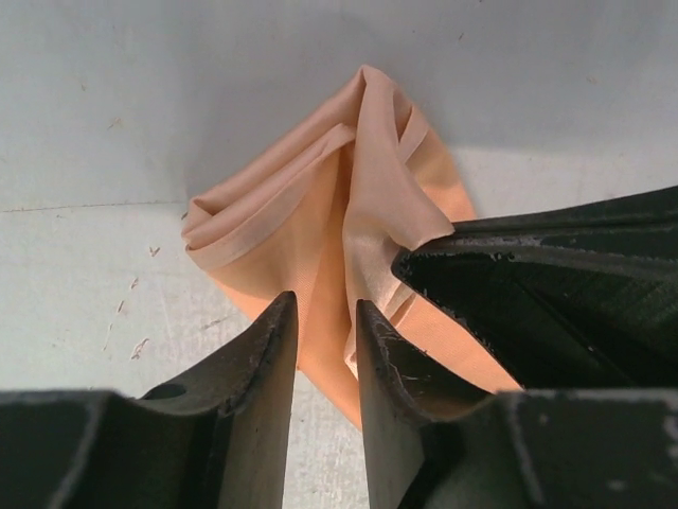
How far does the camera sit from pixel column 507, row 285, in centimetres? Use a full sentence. Along the camera's viewing axis, pixel column 507, row 285 is 11.6 centimetres out.
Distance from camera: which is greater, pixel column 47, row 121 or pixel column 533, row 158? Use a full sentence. Of pixel column 47, row 121 and pixel column 533, row 158, the camera is farther from pixel column 533, row 158.
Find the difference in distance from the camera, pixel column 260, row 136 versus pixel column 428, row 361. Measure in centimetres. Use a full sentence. Along the optical axis, pixel column 260, row 136 lies beyond pixel column 428, row 361 by 6.5 centimetres.
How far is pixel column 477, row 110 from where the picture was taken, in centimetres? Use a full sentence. The photo places pixel column 477, row 110 at a depth of 17.4 centimetres.
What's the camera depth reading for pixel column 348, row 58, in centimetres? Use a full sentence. In this image, the depth of pixel column 348, row 58 is roughly 15.6 centimetres.
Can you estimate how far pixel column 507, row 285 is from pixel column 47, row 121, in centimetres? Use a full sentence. The real-world distance between pixel column 47, row 121 and pixel column 507, row 285 is approximately 14.8 centimetres.
